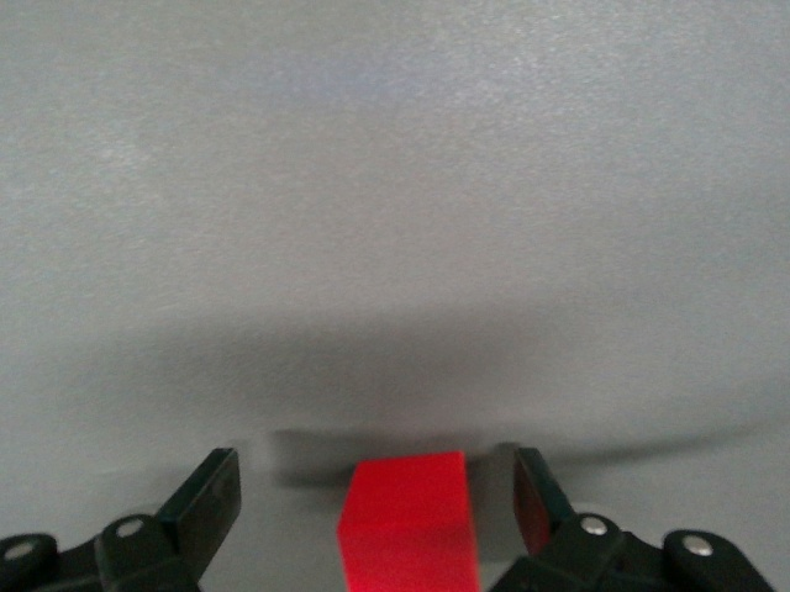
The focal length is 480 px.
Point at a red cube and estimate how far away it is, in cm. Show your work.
Position in the image: (407, 524)
Opposite edges: (337, 534), (472, 520)
Apparent size = √((472 − 337)² + (534 − 520)²) = 136 px
True size ≈ 3.6 cm
Depth = focal length × true size / apparent size = 480 × 3.6 / 136 = 12.7 cm
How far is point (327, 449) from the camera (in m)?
0.16
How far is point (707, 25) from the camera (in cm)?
12.6
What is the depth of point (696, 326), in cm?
14.0
